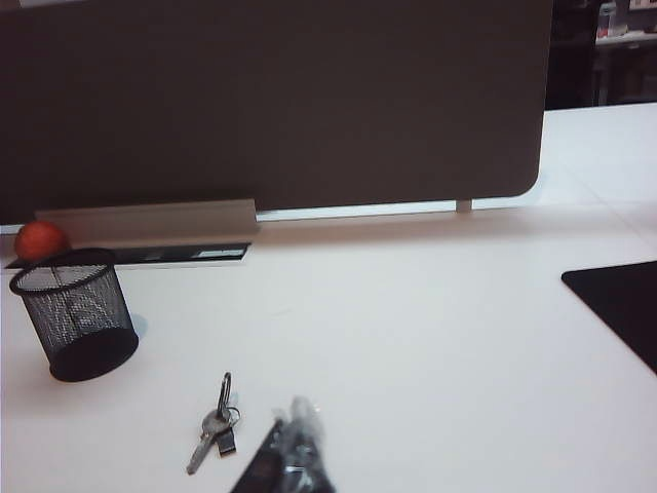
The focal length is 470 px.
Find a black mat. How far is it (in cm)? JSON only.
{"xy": [617, 302], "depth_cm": 46.9}
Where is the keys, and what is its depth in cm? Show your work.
Location: (215, 421)
Opposite edges: (202, 421), (233, 432)
Apparent span = √((233 − 202)² + (432 − 421)²) = 33 px
Physical span ≈ 2.7 cm
Distance from the camera = focal length × physical span ÷ apparent span = 470 × 2.7 ÷ 33 = 38.5 cm
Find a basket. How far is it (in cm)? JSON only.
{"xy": [77, 313], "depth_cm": 42.7}
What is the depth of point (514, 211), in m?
0.72
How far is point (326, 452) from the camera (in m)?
0.34
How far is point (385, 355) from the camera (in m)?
0.43
